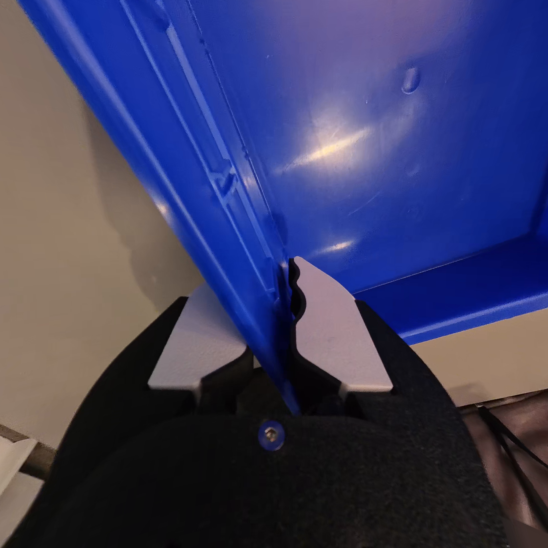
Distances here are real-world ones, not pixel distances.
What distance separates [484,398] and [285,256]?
1.231ft

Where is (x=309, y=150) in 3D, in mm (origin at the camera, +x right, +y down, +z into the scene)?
(21, -73, 137)

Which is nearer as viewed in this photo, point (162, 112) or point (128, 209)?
point (162, 112)

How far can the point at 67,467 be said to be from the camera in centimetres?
4.7

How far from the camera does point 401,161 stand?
0.14 metres

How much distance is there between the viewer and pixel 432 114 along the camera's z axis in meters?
0.13

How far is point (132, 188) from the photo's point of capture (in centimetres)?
13.8

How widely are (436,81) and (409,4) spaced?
0.04 metres

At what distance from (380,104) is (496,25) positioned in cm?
5.9

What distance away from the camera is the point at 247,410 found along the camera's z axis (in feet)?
0.84

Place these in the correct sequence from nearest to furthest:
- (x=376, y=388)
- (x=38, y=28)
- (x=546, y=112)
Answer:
(x=38, y=28) < (x=376, y=388) < (x=546, y=112)

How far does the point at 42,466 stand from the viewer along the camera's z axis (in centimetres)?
186.4

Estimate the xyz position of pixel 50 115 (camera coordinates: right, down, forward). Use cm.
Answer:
(-11.3, -8.0, 11.6)

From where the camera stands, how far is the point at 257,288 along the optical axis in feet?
0.28

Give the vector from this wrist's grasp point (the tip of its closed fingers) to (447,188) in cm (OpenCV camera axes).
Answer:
(11.8, -5.0, 1.2)

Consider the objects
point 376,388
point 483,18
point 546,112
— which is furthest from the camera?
point 546,112

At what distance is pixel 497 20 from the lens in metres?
0.11

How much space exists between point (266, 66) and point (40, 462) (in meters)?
3.00

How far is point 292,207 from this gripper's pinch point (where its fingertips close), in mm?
41

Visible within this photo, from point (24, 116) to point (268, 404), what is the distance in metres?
0.29

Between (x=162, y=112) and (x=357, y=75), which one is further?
(x=357, y=75)

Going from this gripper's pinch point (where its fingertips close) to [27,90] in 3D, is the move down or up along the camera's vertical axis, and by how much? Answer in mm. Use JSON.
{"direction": "up", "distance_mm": 81}

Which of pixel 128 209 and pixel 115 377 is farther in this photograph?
pixel 128 209

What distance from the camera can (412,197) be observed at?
157 mm

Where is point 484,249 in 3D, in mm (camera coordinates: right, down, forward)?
(170, -20, 185)

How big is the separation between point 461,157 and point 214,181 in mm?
162

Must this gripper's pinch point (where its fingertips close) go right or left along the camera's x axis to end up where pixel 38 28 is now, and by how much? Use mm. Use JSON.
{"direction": "left", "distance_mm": 36}
